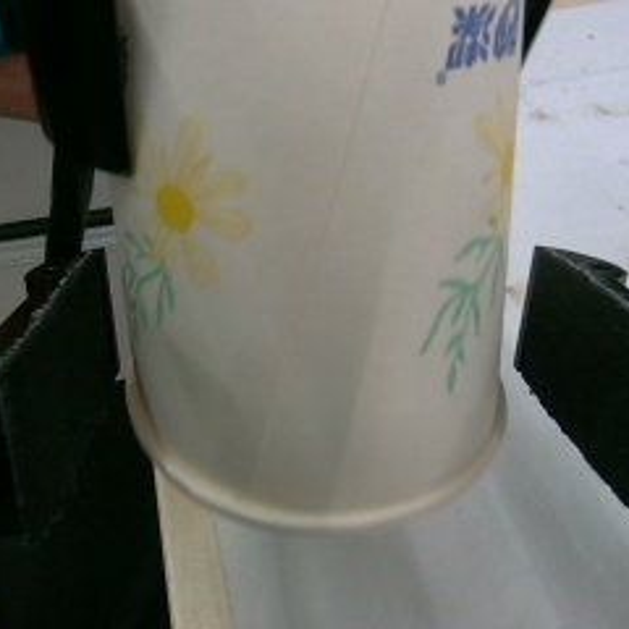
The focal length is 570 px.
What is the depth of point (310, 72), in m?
0.063
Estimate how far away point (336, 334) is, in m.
0.074
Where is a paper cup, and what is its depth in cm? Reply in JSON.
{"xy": [313, 203], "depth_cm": 6.8}
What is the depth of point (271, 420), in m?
0.080
